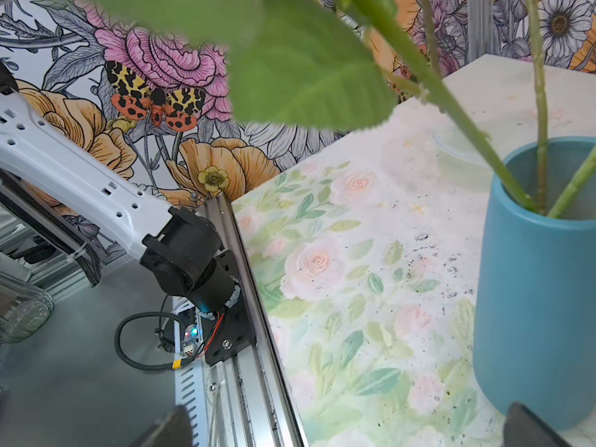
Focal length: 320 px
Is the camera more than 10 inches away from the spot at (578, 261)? no
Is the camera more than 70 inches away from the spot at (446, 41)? no
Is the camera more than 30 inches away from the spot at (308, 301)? no
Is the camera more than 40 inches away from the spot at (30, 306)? no
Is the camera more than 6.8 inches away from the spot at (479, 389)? yes
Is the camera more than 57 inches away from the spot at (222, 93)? no
